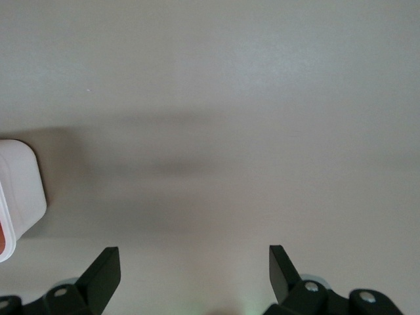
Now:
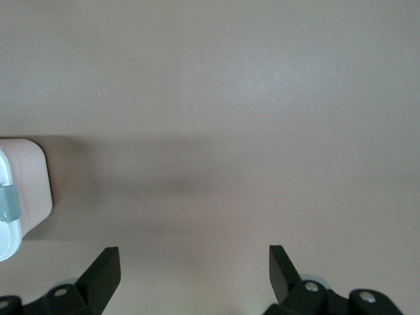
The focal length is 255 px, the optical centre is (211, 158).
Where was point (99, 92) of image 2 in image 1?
[87, 88]
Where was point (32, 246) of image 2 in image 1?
[29, 245]
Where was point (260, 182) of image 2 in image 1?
[258, 177]
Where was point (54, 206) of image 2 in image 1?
[48, 206]
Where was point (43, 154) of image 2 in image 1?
[33, 153]
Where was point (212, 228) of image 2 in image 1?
[210, 224]
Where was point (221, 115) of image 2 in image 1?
[217, 109]
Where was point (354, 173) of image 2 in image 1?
[353, 166]
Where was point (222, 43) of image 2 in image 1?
[216, 33]
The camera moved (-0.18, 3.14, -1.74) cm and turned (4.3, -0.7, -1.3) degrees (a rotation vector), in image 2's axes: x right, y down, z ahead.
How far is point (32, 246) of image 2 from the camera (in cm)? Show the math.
Same point in image 1: (29, 245)
Lens distortion: small
With the camera's turn undone = (29, 245) rotated by (-4.3, 0.7, 1.3) degrees = (26, 262)
Parallax in y = 262 - 246 = 16 px
Pixels from centre = 262 - 158 = 104 px
Depth = (focal length * move down - pixels from centre * move ahead) / parallax = (255 * 3.14 - 104 * (-1.74)) / 16 = (800.7 - (-180.96)) / 16 = 981.66 / 16 = 61.4 cm
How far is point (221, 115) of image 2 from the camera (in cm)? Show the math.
Same point in image 1: (217, 109)
Lens distortion: small
With the camera's turn undone = (217, 109) rotated by (-4.3, 0.7, 1.3) degrees = (221, 129)
Parallax in y = 129 - 115 = 14 px
Pixels from centre = 129 - 158 = -29 px
Depth = (focal length * move down - pixels from centre * move ahead) / parallax = (255 * 3.14 - (-29) * (-1.74)) / 14 = (800.7 - 50.46) / 14 = 750.24 / 14 = 53.6 cm
